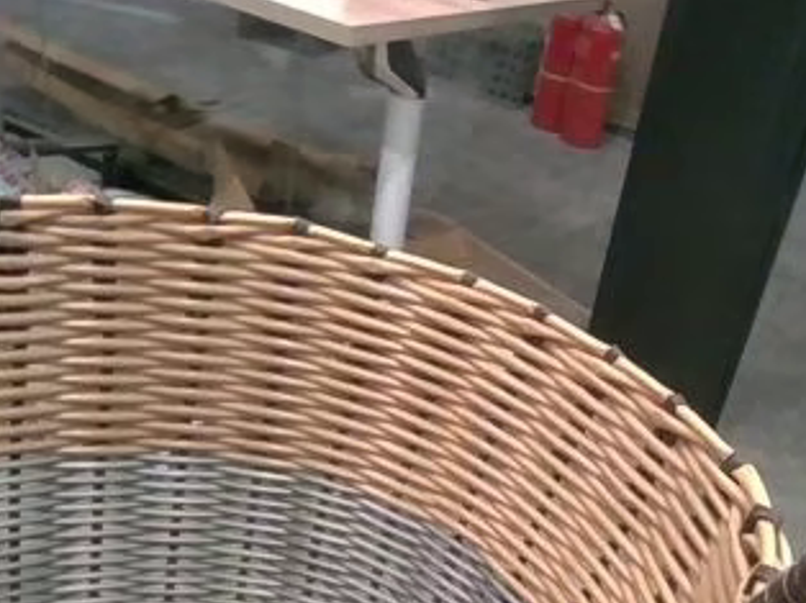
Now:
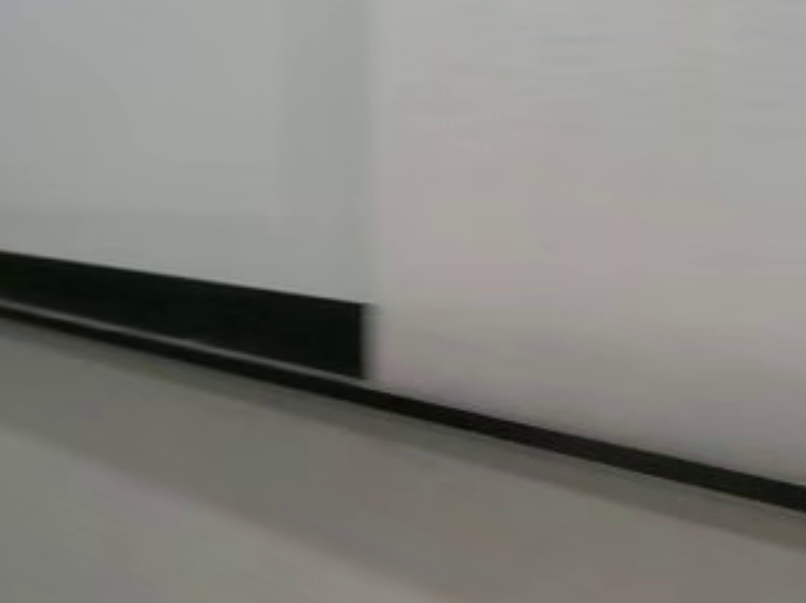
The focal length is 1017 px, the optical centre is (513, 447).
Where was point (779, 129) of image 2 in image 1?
out of view
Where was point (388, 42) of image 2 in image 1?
out of view
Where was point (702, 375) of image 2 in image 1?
out of view
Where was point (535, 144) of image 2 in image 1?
out of view
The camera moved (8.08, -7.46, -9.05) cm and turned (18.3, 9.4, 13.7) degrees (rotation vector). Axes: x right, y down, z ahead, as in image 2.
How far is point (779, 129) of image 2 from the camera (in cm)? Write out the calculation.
Same point in image 1: out of view, so can't triangulate
Estimated depth ≈ 41.5 cm
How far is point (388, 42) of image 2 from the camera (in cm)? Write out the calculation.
Same point in image 1: out of view, so can't triangulate
Estimated depth ≈ 47.7 cm
